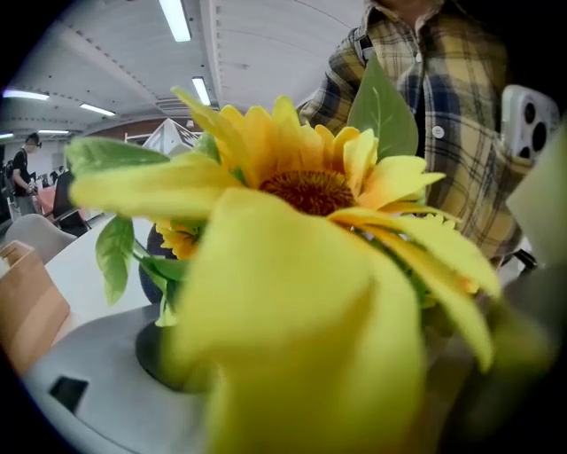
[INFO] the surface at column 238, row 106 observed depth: 3.0 m
